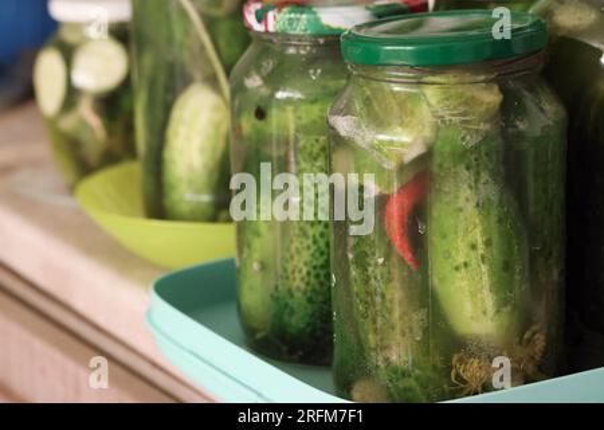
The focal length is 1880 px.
From the yellow plastic bowl at pixel column 144, row 231 to the spot at column 391, row 313 it is 296 mm.
Checking the yellow plastic bowl at pixel column 144, row 231 against the cucumber at pixel column 474, row 218, the farther from the camera turns out to be the yellow plastic bowl.
The distance from the camera to the glass jar at pixel column 447, row 210 is 783 mm.
